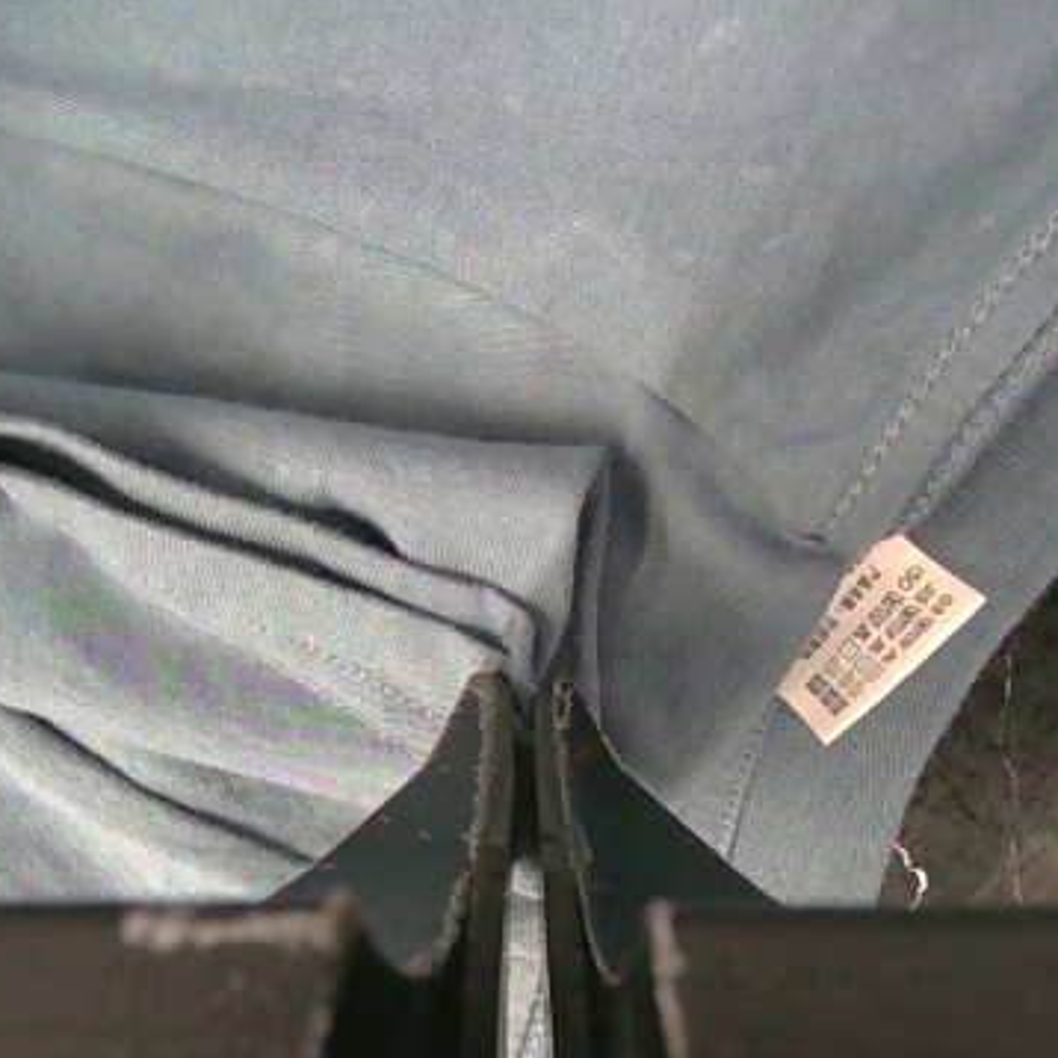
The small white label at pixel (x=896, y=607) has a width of 0.013 m.
